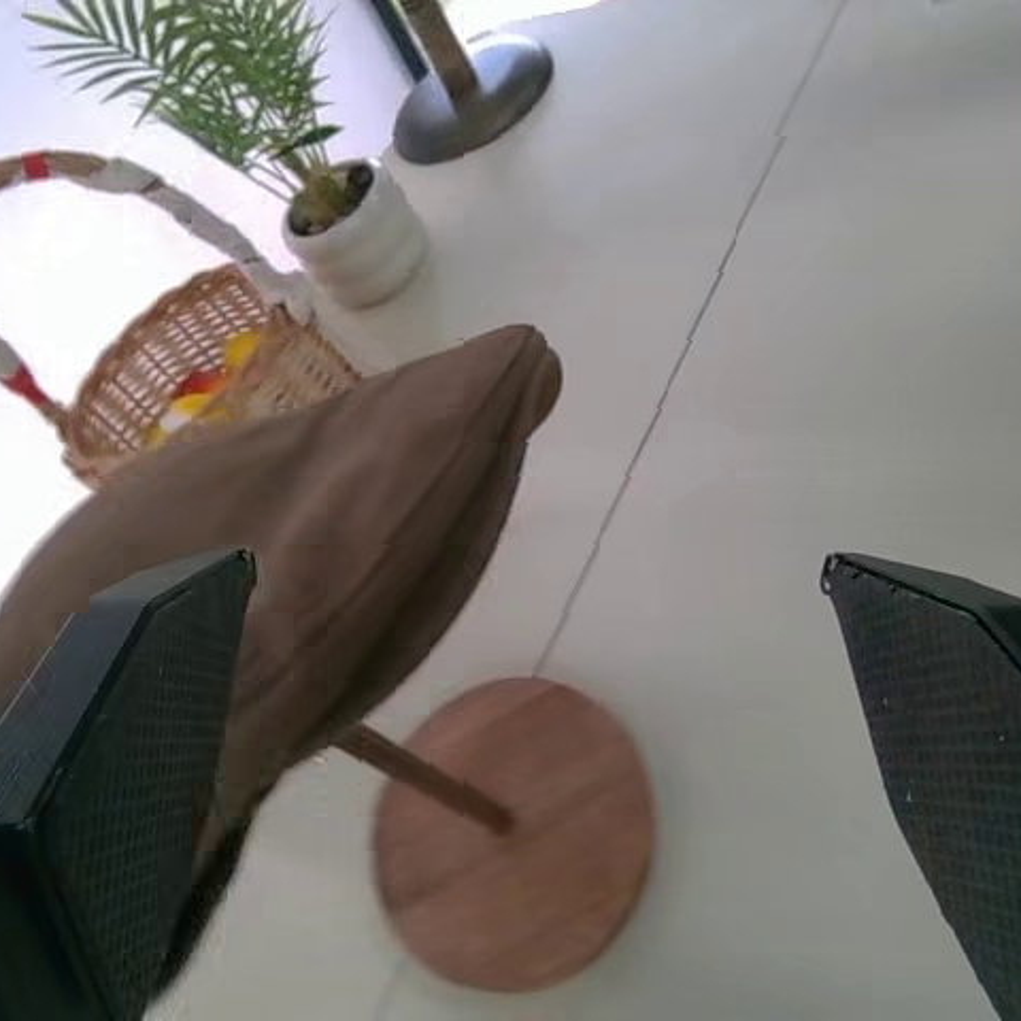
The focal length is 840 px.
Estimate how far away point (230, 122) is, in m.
0.552
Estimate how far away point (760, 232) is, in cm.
51.4
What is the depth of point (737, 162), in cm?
56.0
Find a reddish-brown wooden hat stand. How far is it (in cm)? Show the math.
Pixel: (513, 828)
Edges: (467, 695), (562, 979)
Span in pixels = sqrt((562 - 467)^2 + (979 - 695)^2) = 299 px
Physical span: about 13.6 cm
Depth = focal length * physical span / span in pixels = 840 * 13.6 / 299 = 38.2 cm
